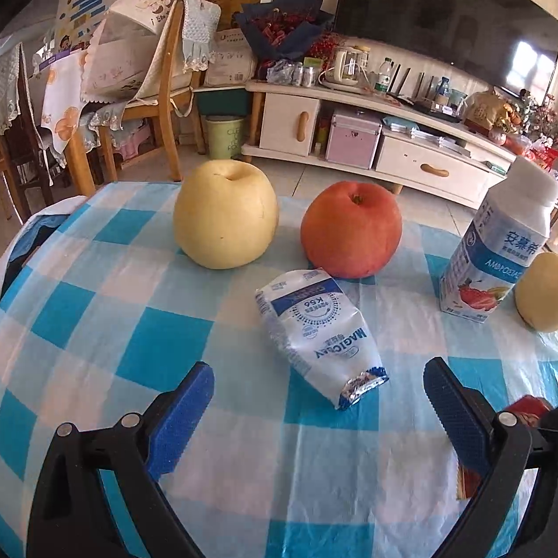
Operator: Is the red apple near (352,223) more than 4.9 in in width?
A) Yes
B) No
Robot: B)
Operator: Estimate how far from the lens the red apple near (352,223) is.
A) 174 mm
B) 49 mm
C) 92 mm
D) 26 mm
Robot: A)
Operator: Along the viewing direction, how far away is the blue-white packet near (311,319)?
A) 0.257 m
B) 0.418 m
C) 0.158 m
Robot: C)
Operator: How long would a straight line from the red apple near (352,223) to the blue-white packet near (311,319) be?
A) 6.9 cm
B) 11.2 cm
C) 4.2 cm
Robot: A)
